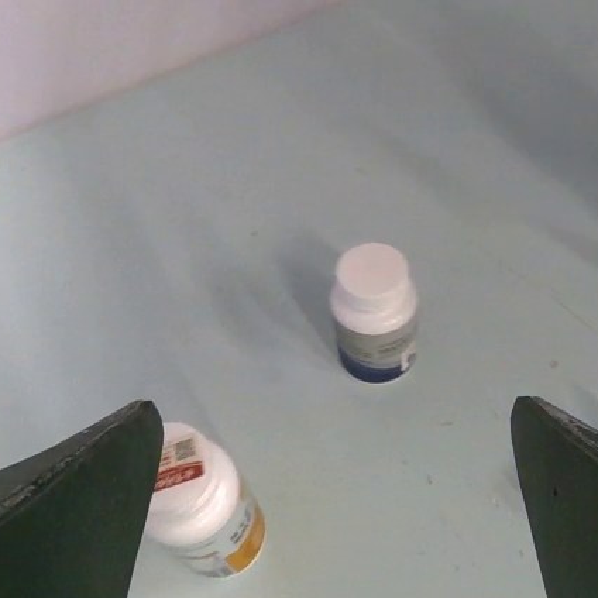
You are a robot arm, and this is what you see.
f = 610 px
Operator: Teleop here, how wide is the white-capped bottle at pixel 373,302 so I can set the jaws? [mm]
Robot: 46 mm.
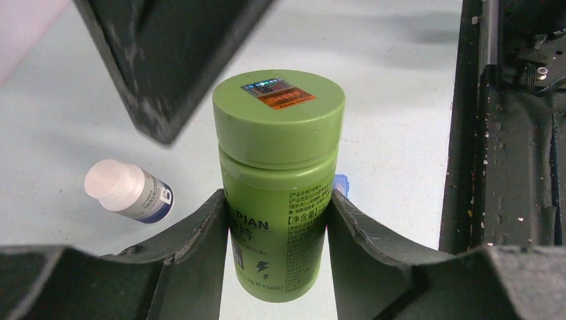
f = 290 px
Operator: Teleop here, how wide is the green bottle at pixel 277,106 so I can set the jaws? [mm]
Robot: 43 mm.
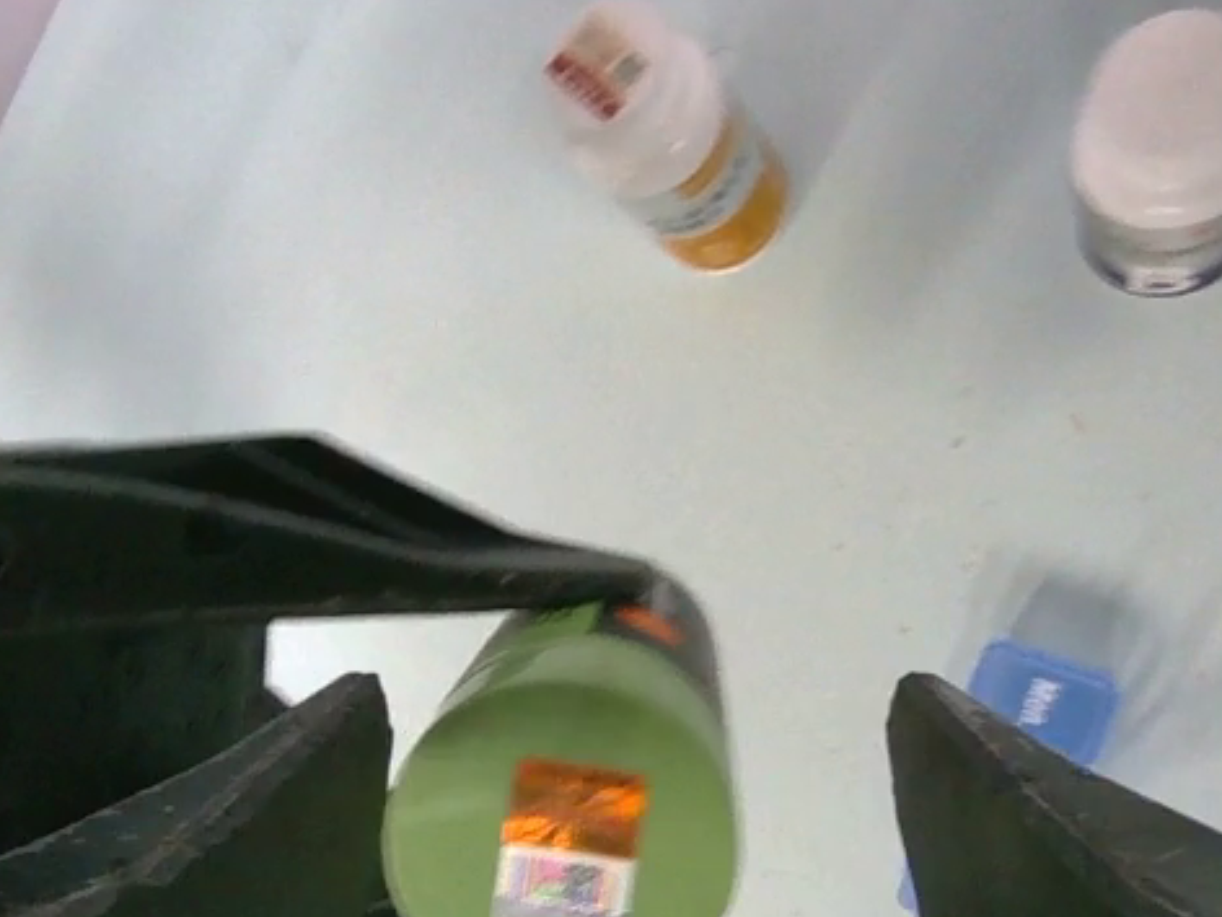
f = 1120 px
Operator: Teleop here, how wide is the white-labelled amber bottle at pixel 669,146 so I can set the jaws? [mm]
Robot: 45 mm.
